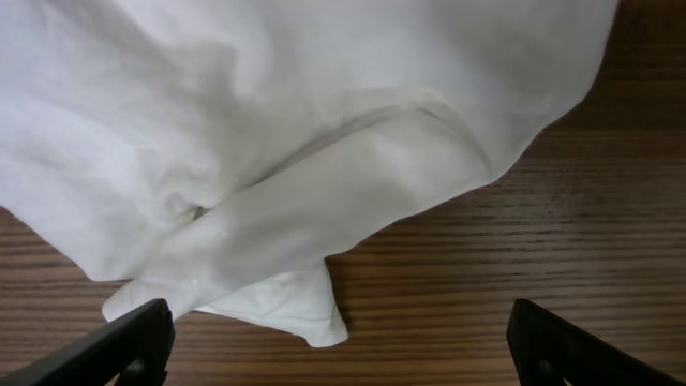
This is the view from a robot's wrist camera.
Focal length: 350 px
measured depth of the spot at (476,175) - 5.0in
the spot at (384,107) / the spot at (649,143) distance - 4.8in
range to the spot at (649,143) - 5.9in
the spot at (435,47) distance from viewpoint - 4.8in
the spot at (19,86) compared to the spot at (629,82), nearer - the spot at (19,86)
spatial distance the spot at (19,86) to the spot at (476,175) - 6.0in
d(the spot at (435,47), the spot at (27,68)) - 5.1in
distance from camera to the spot at (384,107) - 5.1in
